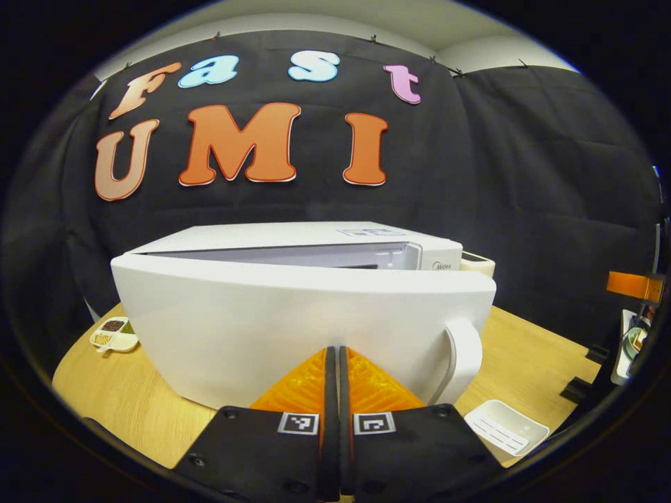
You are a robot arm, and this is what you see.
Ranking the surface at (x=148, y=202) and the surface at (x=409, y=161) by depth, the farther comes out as the surface at (x=409, y=161).
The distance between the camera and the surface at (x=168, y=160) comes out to 51.0 cm.
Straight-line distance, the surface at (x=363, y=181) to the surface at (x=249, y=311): 68.6 cm.
